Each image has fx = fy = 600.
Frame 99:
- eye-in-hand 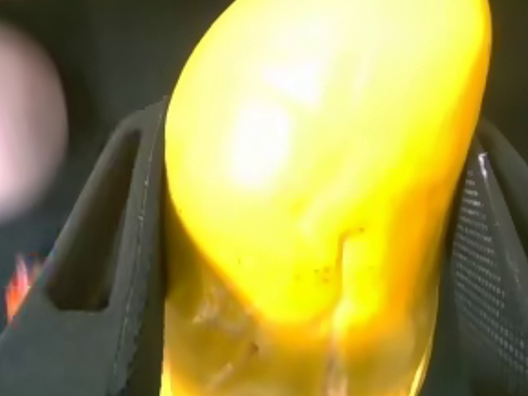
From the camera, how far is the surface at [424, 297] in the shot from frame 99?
About 10.4 cm
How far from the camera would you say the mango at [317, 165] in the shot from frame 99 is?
About 8.8 cm
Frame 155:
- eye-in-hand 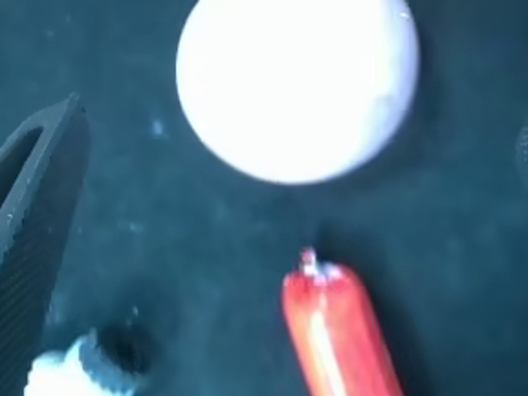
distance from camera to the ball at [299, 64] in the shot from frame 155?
About 14.5 cm
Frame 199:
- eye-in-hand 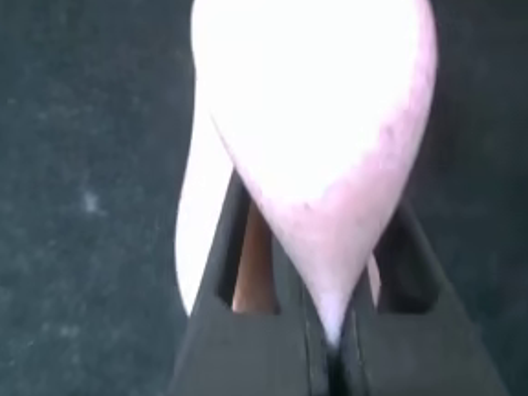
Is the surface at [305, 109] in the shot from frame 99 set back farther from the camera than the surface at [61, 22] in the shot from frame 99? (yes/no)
No
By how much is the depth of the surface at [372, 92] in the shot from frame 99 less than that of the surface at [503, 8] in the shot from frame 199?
5.0 cm
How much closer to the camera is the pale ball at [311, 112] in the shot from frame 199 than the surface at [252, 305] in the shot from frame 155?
13.0 cm
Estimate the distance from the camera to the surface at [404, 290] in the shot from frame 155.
About 20.7 cm
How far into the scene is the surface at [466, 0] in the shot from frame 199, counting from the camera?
About 13.7 cm
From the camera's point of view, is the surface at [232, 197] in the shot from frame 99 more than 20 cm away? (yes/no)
No
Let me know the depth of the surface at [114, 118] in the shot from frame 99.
About 23.2 cm
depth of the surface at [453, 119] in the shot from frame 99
About 9.3 cm
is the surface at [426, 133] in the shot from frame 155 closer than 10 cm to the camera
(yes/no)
No
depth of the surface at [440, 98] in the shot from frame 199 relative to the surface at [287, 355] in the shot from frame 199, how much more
About 6.4 cm
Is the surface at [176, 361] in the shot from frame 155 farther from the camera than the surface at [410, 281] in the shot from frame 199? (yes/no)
Yes
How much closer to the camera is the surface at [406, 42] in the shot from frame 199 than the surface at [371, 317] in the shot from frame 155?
10.7 cm
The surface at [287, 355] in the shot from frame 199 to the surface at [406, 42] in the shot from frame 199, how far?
About 4.8 cm
